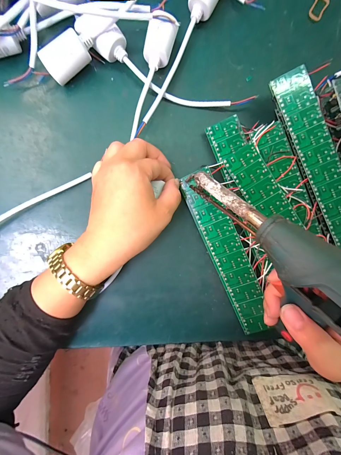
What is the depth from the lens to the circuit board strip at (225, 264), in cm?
24.8
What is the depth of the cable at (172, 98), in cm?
23.1
